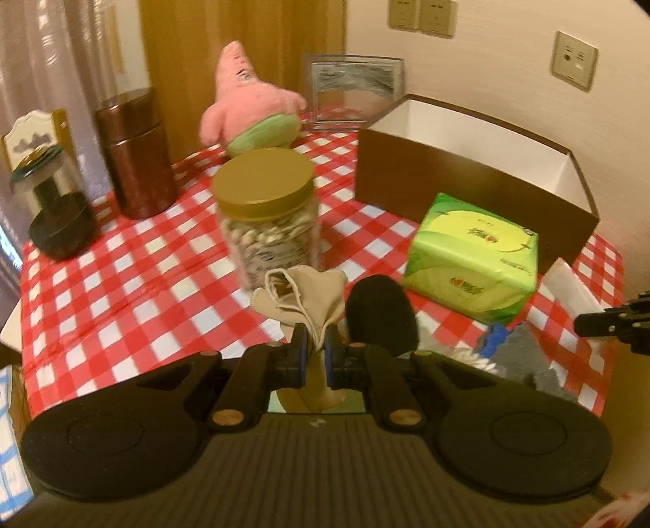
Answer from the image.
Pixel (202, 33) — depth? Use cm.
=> About 43.5 cm from the camera.
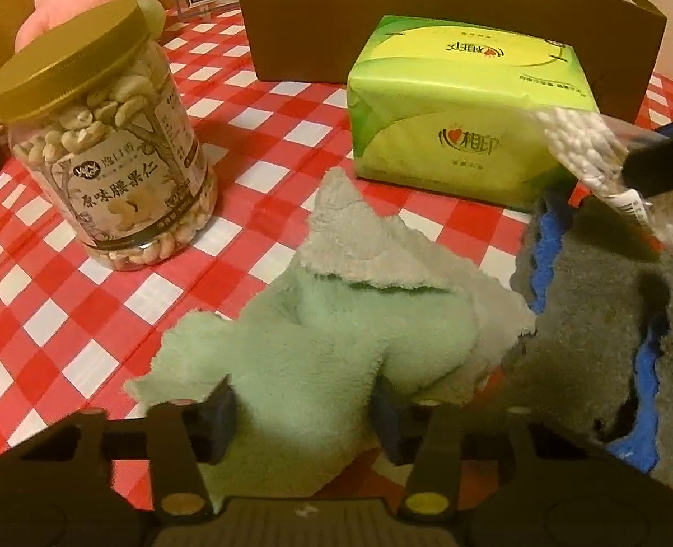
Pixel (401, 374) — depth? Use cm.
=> About 16.2 cm from the camera.
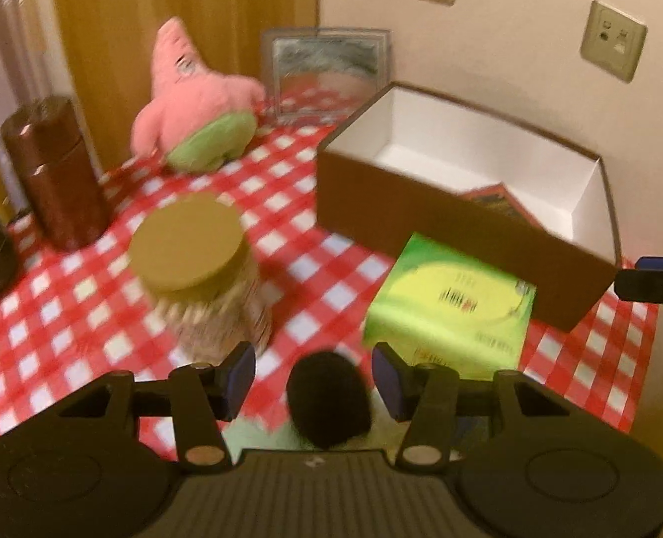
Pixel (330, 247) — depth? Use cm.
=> About 44.4 cm from the camera.
